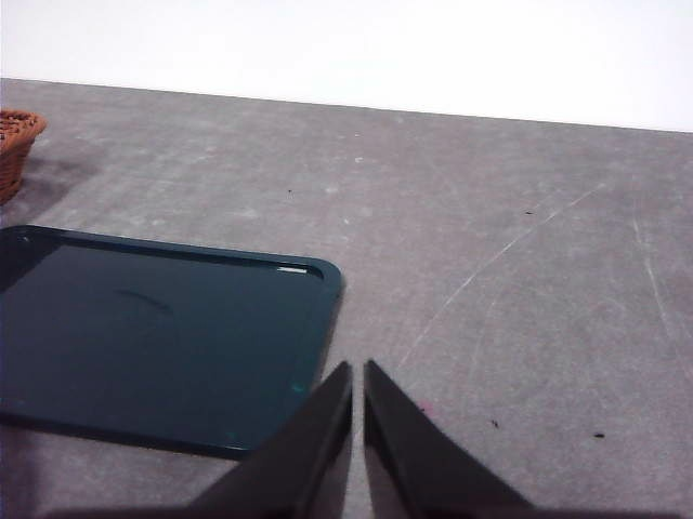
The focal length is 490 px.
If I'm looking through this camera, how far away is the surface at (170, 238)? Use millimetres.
Depth: 388 millimetres.

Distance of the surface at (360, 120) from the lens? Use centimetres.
Roughly 66.6 centimetres.

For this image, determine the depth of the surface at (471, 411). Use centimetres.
Around 26.0 centimetres.

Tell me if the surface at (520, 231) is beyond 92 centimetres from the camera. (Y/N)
N

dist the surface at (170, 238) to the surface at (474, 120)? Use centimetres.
46.7 centimetres

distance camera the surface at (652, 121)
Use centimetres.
The surface at (652, 121) sits about 68.0 centimetres away.

